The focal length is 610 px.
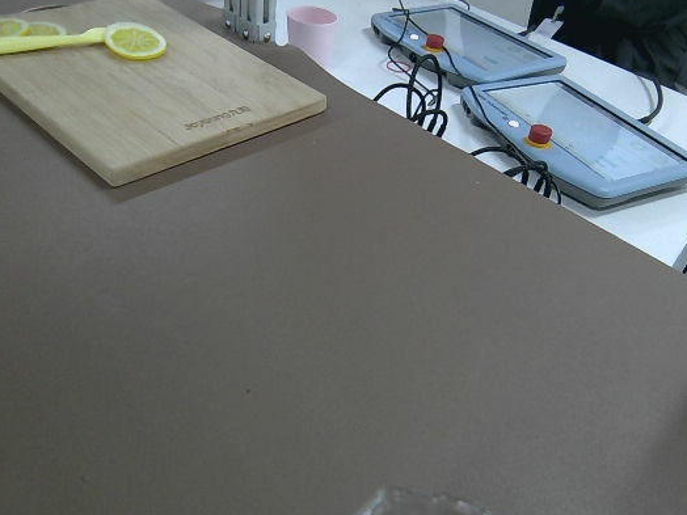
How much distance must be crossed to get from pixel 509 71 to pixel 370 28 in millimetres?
294

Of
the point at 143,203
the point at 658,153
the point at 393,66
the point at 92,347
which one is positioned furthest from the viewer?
the point at 393,66

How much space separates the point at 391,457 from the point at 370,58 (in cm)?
81.4

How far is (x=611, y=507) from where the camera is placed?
0.32 m

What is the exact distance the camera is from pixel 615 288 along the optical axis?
467 millimetres

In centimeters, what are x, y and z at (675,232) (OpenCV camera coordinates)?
(40.2, -3.0, 71.8)

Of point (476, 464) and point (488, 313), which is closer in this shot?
point (476, 464)

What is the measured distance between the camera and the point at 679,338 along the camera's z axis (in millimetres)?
433

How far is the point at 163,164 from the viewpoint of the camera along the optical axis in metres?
0.51

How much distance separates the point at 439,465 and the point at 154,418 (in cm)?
16.0

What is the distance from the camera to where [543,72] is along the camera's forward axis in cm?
99.3

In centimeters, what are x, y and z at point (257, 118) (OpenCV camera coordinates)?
(-7.9, -12.9, 56.9)

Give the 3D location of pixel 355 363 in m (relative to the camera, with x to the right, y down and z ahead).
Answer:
(0.008, 0.067, 0.381)

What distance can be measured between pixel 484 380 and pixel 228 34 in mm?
545

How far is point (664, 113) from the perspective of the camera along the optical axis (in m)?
0.98

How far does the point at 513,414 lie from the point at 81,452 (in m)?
0.24

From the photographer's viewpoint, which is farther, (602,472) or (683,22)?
(683,22)

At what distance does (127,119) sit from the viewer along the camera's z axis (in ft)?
1.77

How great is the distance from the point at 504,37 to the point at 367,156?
0.66 metres

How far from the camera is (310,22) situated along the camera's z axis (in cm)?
88.2

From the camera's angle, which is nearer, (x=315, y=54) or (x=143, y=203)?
(x=143, y=203)

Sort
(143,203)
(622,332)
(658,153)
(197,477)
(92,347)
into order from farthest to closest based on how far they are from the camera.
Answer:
(658,153)
(143,203)
(622,332)
(92,347)
(197,477)

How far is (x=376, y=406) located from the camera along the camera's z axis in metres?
0.36
